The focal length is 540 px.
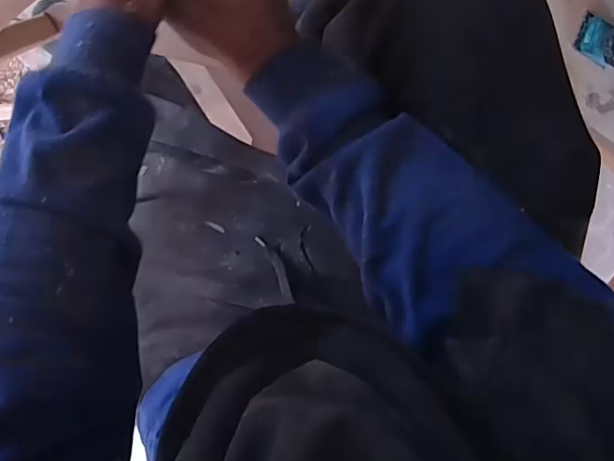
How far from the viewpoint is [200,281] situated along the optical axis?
535 mm

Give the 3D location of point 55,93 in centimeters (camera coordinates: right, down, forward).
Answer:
(-11.9, -6.8, 23.4)

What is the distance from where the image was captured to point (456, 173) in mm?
320

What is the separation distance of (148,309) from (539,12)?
45.7 cm

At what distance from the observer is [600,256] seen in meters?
1.445

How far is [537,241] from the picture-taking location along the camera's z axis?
0.308 meters

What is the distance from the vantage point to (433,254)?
0.989 ft

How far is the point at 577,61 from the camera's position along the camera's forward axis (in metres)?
1.138

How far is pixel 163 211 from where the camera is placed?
62.1 centimetres

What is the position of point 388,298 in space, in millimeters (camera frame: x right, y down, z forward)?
(50, 41, 328)

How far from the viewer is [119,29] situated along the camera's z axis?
0.252m

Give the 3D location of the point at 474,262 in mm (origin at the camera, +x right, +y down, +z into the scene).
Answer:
(94, 17, 292)

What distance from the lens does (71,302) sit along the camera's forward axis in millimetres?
233
